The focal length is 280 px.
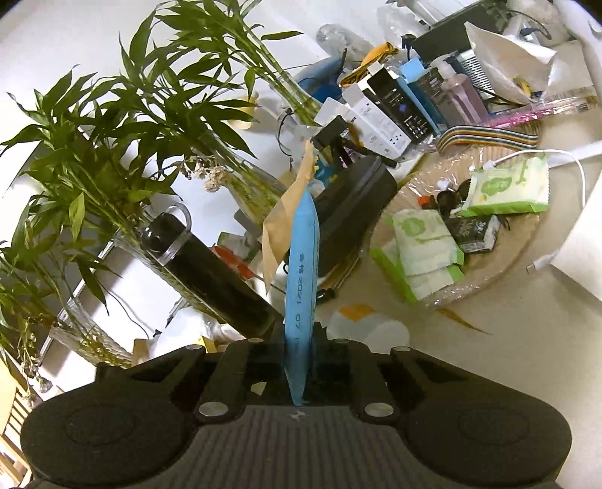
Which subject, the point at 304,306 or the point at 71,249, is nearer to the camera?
the point at 304,306

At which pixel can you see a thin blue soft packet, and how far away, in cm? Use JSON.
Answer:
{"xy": [301, 271], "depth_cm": 10.5}

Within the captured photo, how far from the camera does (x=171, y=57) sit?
441 millimetres

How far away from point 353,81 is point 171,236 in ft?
1.921

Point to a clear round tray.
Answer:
[500, 271]

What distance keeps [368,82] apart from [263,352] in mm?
513

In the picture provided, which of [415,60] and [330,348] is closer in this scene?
[330,348]

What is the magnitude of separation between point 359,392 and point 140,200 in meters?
0.459

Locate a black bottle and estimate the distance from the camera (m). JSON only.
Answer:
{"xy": [211, 278], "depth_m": 0.368}

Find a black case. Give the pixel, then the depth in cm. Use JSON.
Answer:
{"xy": [354, 211], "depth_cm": 36.5}

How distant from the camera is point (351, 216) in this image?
365mm

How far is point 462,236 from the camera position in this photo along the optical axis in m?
0.239

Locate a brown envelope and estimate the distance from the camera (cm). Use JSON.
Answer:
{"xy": [278, 230], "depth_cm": 38.8}

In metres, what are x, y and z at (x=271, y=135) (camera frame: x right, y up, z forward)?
(-0.106, 0.508, 1.052)

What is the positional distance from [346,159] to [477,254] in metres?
0.379

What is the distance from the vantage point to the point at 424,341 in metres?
0.220

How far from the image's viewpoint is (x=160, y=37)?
2.641 ft

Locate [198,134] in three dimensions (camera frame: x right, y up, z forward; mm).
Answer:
(-196, 252, 493)

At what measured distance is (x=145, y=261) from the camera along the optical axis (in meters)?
0.478

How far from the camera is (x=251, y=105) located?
56.6 centimetres

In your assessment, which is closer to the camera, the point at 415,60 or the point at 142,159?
the point at 415,60

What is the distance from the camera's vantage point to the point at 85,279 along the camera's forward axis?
45.2cm
